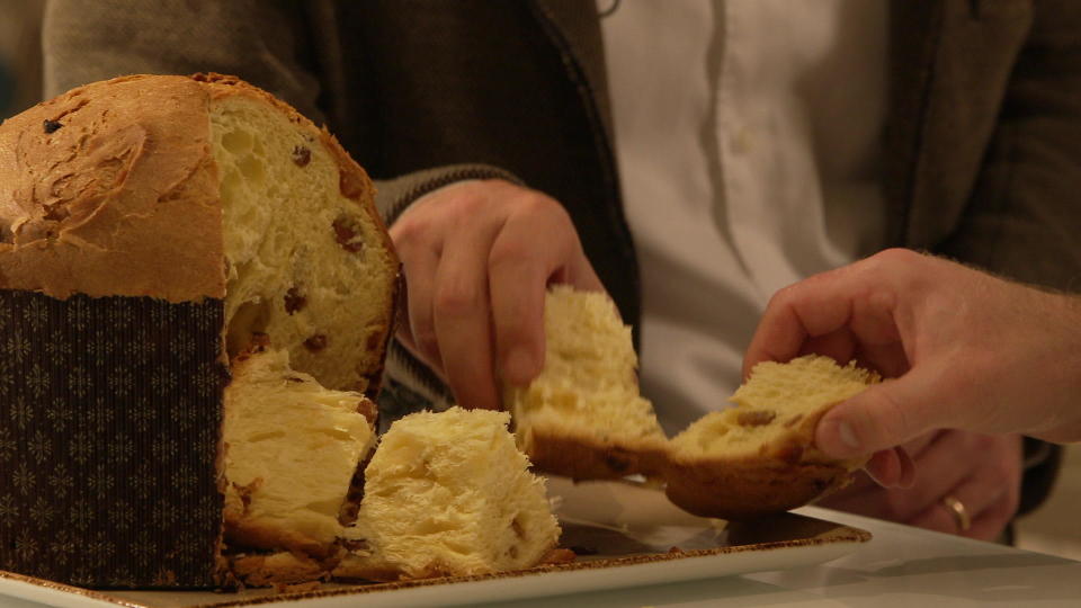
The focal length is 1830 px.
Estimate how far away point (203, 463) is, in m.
0.595
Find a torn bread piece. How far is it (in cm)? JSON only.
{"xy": [289, 465], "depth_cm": 61.6}
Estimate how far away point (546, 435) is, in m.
0.749
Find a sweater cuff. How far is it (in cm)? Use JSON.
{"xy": [429, 184], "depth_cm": 84.1}
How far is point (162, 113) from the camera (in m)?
0.600
